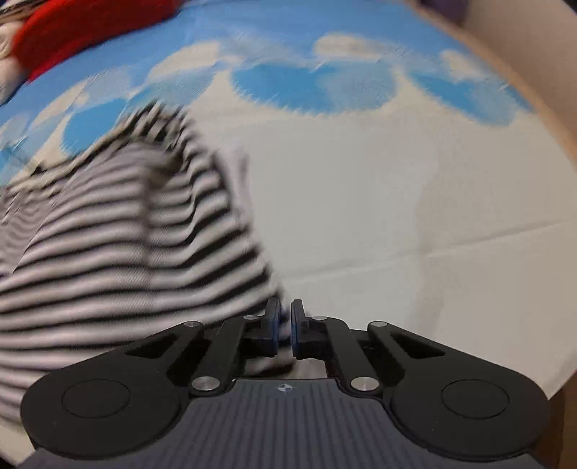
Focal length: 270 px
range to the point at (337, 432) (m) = 0.042
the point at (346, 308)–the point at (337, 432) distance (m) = 0.153
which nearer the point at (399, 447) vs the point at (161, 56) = point at (399, 447)
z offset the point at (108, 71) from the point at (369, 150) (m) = 0.125
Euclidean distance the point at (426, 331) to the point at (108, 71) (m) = 0.687
